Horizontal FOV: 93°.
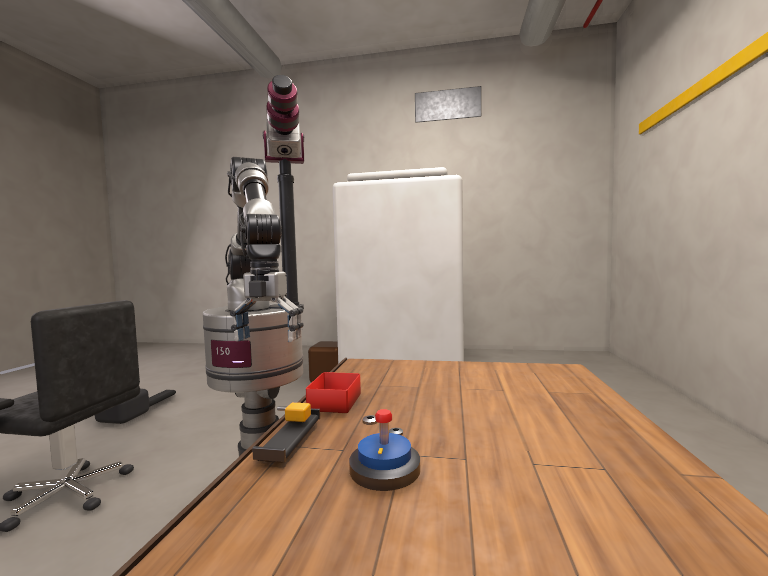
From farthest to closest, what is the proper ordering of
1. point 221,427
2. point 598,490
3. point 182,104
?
point 182,104, point 221,427, point 598,490

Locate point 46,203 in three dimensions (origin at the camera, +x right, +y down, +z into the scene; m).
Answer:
(-4.777, -1.196, 5.185)

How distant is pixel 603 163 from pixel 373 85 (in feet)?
10.752

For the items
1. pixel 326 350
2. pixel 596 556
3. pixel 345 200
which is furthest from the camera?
pixel 326 350

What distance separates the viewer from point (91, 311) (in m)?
1.945

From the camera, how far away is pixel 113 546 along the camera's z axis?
5.562ft

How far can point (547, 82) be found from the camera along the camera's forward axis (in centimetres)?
479.0

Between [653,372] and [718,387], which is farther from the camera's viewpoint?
[653,372]

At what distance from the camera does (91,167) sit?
584.2 cm

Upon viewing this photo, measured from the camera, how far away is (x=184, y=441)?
268.8 centimetres

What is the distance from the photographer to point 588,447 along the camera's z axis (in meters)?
0.843

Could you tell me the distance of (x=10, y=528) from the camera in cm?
179.9

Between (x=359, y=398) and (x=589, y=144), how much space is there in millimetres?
5032

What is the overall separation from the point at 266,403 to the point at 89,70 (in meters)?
6.739

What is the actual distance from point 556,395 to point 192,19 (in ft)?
18.177

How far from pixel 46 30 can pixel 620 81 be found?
278.88 inches

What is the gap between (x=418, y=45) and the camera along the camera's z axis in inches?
196.77

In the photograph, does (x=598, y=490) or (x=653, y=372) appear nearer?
(x=598, y=490)

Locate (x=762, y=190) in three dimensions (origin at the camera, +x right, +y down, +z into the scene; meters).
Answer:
(2.561, -0.660, 2.478)

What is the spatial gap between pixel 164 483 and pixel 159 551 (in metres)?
2.018

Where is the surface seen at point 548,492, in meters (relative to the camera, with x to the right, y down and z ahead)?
(0.308, 0.383, 0.686)

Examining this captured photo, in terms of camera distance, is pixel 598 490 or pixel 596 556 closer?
pixel 596 556

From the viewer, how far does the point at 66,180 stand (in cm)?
545.9
